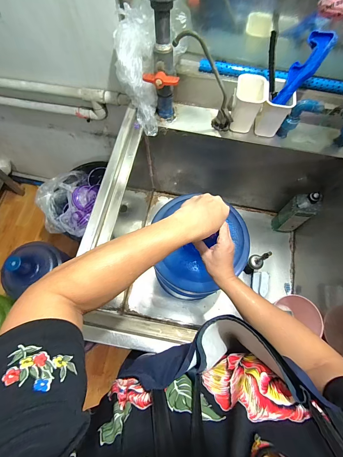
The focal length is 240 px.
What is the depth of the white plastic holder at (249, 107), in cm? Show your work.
Edge pixels: (255, 74), (245, 133)
Real span ≈ 15.6 cm
Span in pixels = √((255 − 245)² + (133 − 74)²) = 60 px
Depth = focal length × real span ÷ span in pixels = 240 × 15.6 ÷ 60 = 62.4 cm
